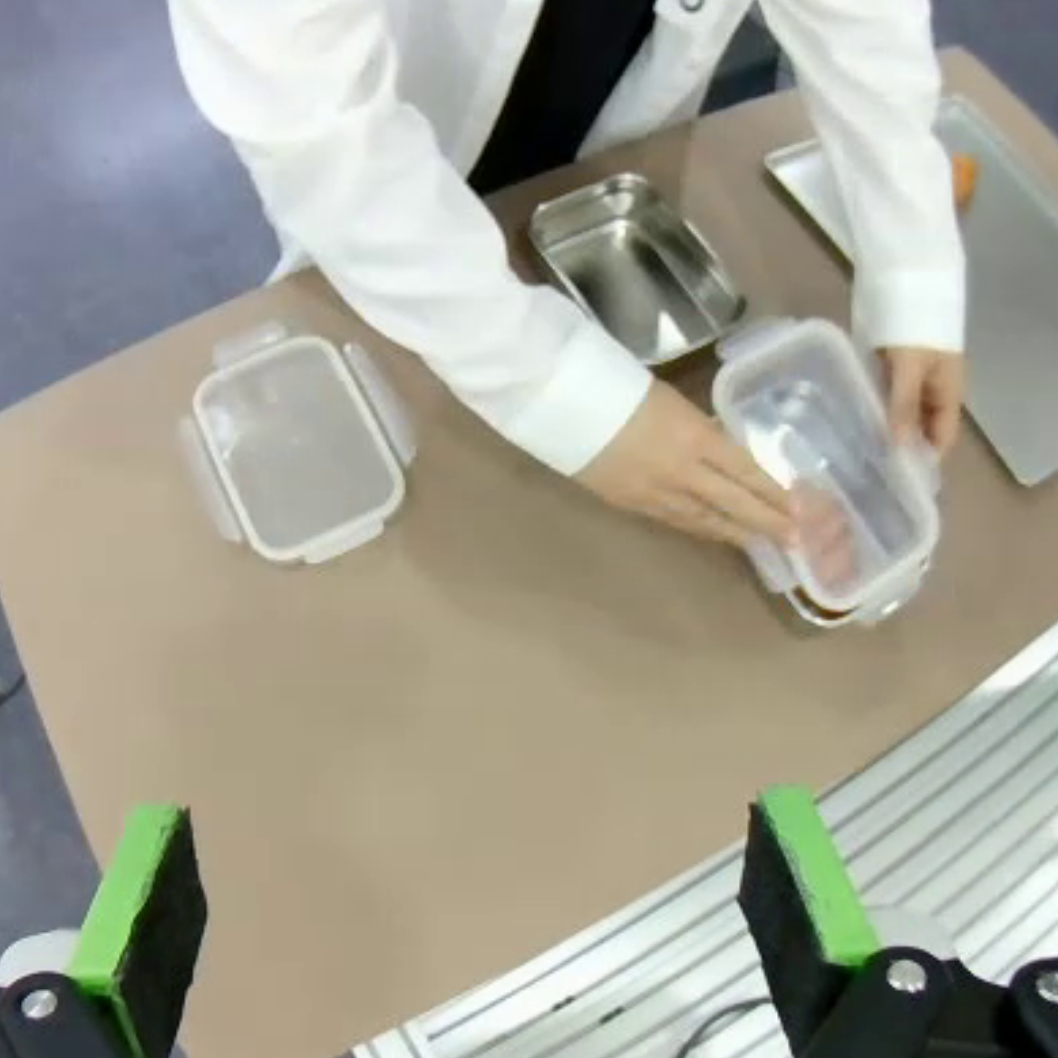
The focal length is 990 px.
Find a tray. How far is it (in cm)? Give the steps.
Position in the image: (616, 246)
Opposite edges: (565, 197), (710, 341)
Apparent span = sqrt((710 - 565)^2 + (341 - 197)^2) = 204 px
Physical span: about 17.9 cm
Distance from the camera = focal length * physical span / apparent span = 990 * 17.9 / 204 = 86.9 cm
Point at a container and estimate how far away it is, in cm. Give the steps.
Position in the image: (295, 431)
Opposite edges: (197, 486), (396, 399)
Apparent span = sqrt((396 - 197)^2 + (486 - 399)^2) = 217 px
Physical span: about 17.6 cm
Distance from the camera = focal length * physical span / apparent span = 990 * 17.6 / 217 = 80.3 cm
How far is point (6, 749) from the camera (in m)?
1.58
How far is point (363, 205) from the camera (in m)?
0.57
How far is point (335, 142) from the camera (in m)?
0.55
